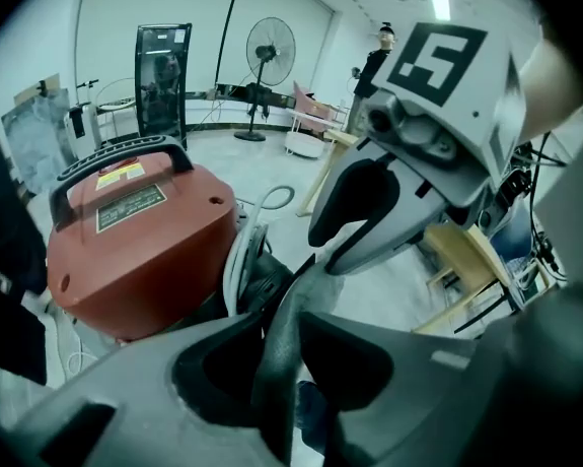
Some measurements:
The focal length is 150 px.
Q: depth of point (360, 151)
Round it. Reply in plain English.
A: Its depth is about 12 centimeters.
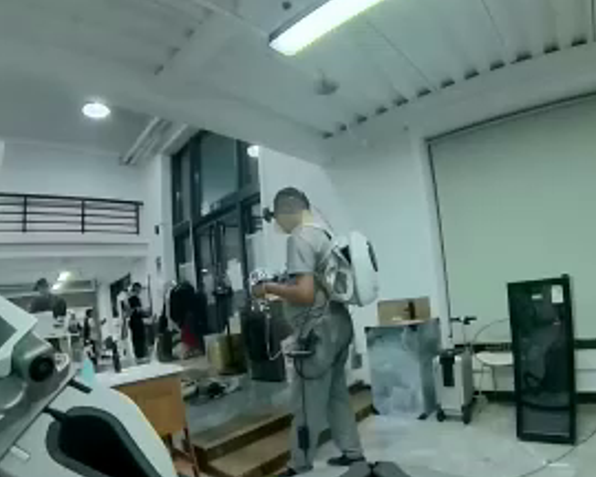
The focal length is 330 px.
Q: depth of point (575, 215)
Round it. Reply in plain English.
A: Its depth is about 222 centimeters.
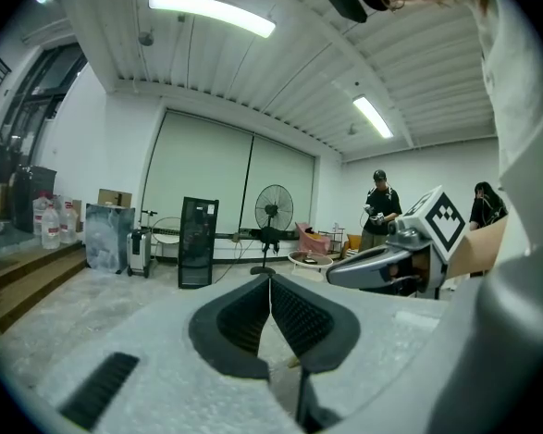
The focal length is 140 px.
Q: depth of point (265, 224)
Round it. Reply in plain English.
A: Its depth is about 221 centimeters.
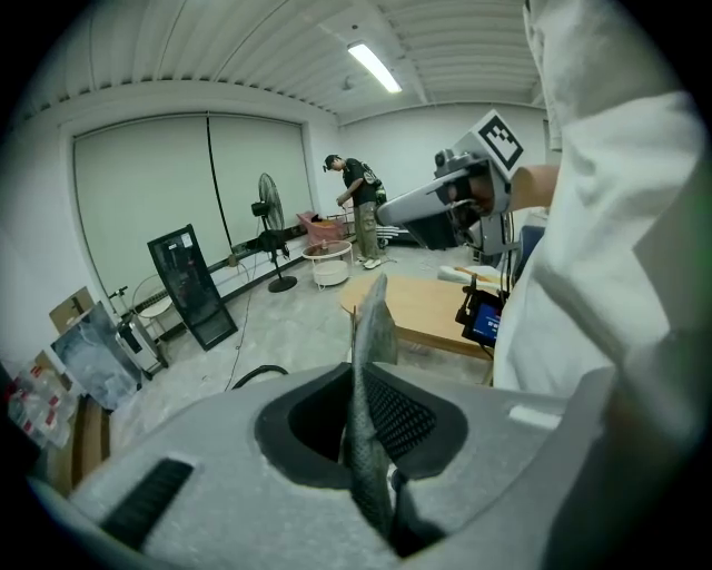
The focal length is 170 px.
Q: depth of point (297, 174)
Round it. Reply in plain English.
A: Its depth is about 281 centimeters.
